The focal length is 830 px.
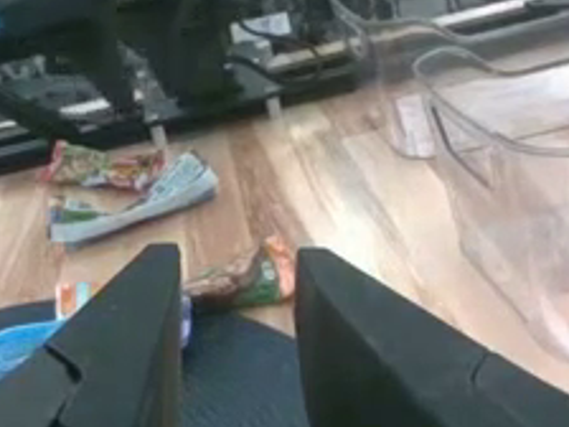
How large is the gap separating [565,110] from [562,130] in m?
0.034

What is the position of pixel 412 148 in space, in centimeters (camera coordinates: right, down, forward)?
(9.1, -4.8, 61.9)

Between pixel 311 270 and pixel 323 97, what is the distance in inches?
26.78

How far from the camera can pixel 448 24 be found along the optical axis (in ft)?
2.766

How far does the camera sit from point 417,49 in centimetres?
68.8

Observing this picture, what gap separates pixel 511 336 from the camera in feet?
1.351

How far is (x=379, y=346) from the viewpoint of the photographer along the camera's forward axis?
8.0cm

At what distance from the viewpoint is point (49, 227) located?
2.036 ft

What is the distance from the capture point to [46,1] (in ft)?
1.683

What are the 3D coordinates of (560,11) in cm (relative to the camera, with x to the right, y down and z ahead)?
(26.6, -19.9, 83.7)

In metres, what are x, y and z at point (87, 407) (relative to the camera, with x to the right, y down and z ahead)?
(-0.015, 0.015, 0.065)

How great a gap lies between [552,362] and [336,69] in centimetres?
44.7

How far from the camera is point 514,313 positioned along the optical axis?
426 mm

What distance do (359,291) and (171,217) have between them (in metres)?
0.518

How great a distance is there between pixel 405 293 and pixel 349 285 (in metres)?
0.371

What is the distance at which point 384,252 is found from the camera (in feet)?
1.638

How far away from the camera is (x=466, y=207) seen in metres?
0.476
